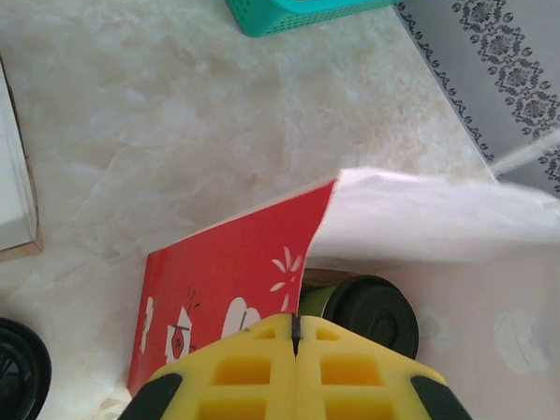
[request] If the black lid located at (25,368) is the target, which direction of camera turn would correct the aim, right or left?
(a) left (b) right
[reply] a
[request] Suppose the black lid located at (25,368) moved straight down the image without any sideways drift. Would it end up in the right half of the frame?
(a) yes (b) no
[reply] b
